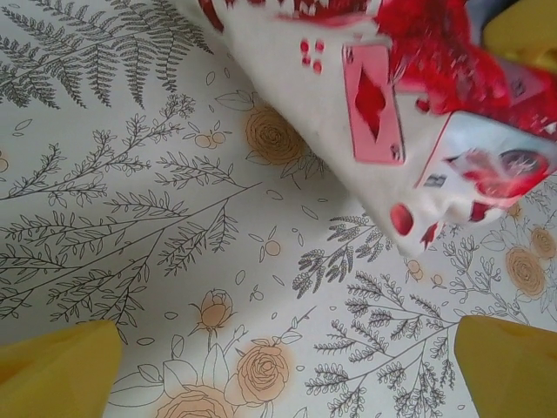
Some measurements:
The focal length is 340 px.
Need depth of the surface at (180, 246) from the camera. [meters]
0.178
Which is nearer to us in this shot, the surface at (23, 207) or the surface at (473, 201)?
surface at (473, 201)
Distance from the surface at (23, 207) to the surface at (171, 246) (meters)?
0.070
